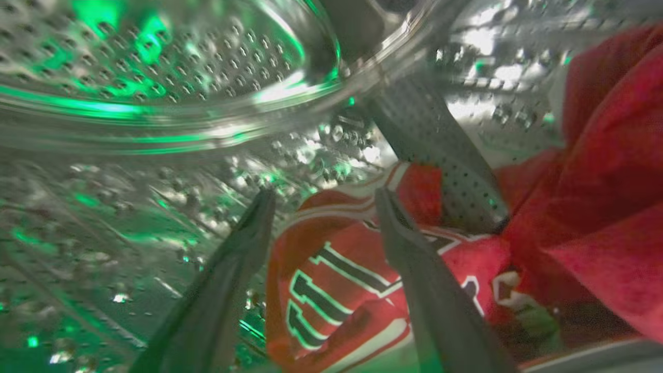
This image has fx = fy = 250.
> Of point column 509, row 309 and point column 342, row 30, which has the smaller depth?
The closer one is point column 509, row 309.
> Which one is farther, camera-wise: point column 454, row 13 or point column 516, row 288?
Probably point column 454, row 13.
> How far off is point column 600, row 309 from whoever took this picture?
Looks like 0.111 metres.
